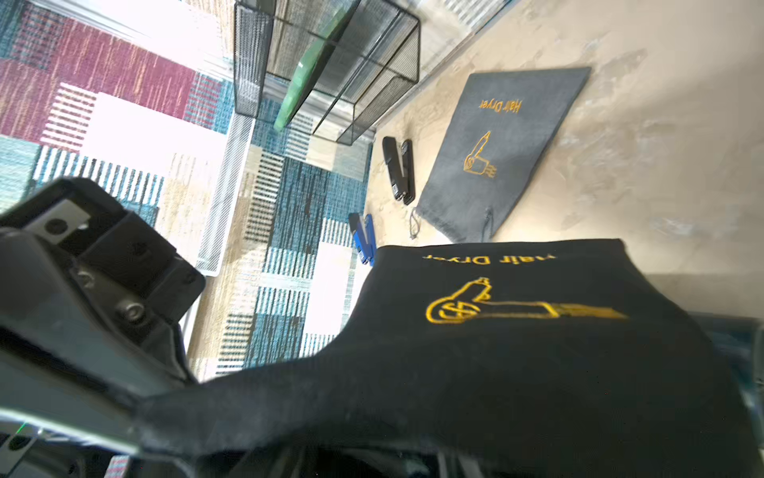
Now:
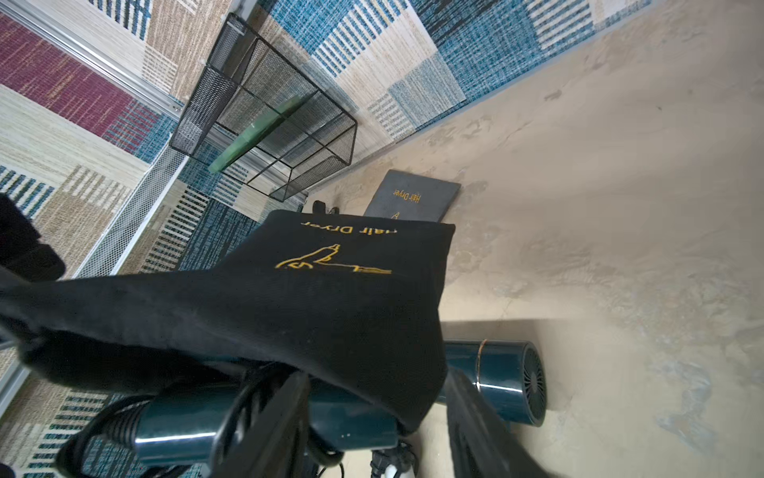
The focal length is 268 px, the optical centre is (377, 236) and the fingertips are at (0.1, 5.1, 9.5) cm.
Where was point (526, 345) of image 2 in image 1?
[755, 330]
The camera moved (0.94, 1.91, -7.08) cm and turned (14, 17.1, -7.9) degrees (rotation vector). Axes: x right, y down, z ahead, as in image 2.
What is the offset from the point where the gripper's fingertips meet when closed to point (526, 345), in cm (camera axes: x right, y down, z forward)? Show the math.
Same point in image 1: (755, 330)
Lens distortion: small
Corrected for the turn = (755, 330) rotated by (-14, -17.1, 7.9) degrees = (595, 410)
Disparity in x = 595 − 526 = 69 px
Pixels from centre = 595 − 377 = 218 px
Depth = (focal length × move right − pixels from centre × move ahead) / disparity = (268 × 0.94 − 218 × (-7.08)) / 69 = (251.92 − (-1543.44)) / 69 = 1795.36 / 69 = 26.0 cm
Right of the camera ≈ 14.5 cm
Down from the camera ≈ 9.8 cm
From the fingertips = (right, down, depth) − fingertips = (14.5, 9.8, 26.0) − (0.1, 5.1, 9.5) = (14.4, 4.7, 16.5) cm
Would closing now pinch that exact spot? no
